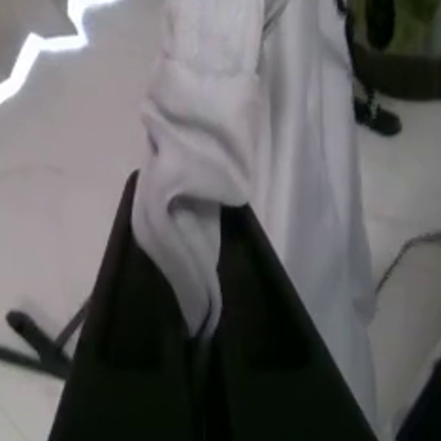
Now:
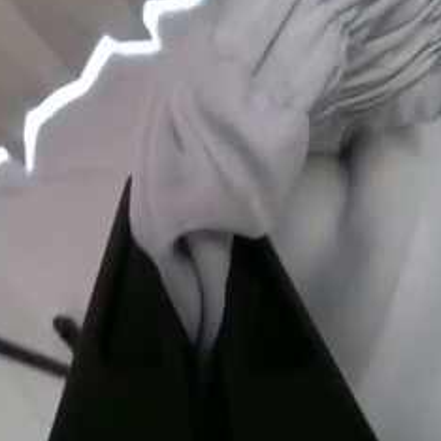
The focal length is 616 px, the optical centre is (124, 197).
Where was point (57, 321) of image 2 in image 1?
[10, 317]
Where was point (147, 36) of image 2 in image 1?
[73, 31]
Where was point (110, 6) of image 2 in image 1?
[34, 5]
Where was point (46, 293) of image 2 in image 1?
out of view
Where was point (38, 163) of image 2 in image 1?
out of view
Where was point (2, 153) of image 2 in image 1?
out of view
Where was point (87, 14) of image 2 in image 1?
[13, 14]
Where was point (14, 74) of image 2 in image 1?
out of view
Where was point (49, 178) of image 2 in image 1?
out of view
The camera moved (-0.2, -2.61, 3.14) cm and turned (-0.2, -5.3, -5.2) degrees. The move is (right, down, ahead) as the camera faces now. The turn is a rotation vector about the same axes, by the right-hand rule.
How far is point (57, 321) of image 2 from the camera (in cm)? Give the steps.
Same point in image 1: (10, 317)
Lens distortion: small
With the camera's turn undone = (10, 317) rotated by (0.2, 5.3, 5.2) degrees = (58, 305)
Shift in y = 305 - 321 = -16 px
Pixels from centre = 305 - 197 = 108 px
Depth = (focal length × move down - pixels from centre × move ahead) / shift = (616 × (-2.61) - 108 × 3.14) / (-16) = (-1607.76 - 339.12) / (-16) = -1946.88 / (-16) = 121.7 cm
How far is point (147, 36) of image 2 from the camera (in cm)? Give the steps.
Same point in image 1: (73, 31)
Lens distortion: small
With the camera's turn undone = (73, 31) rotated by (0.2, 5.3, 5.2) degrees = (145, 28)
Shift in y = 28 - 36 = -8 px, too small to triangulate
Estimated depth ≈ 149.4 cm
